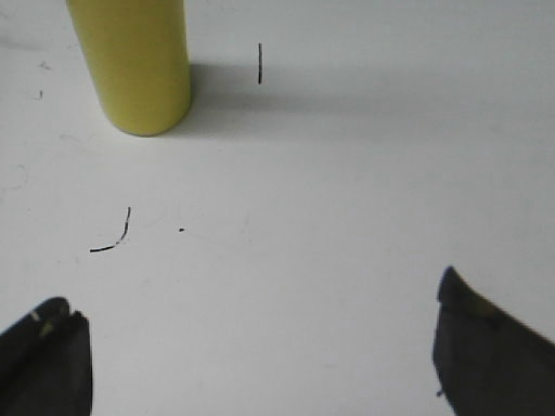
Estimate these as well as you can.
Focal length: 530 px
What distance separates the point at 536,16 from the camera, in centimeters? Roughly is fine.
45 cm
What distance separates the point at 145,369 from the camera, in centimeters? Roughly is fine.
30 cm
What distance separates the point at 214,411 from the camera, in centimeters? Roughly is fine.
29 cm
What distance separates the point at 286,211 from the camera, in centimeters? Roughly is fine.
35 cm
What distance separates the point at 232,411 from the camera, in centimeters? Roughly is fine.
29 cm
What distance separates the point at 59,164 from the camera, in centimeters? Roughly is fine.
35 cm
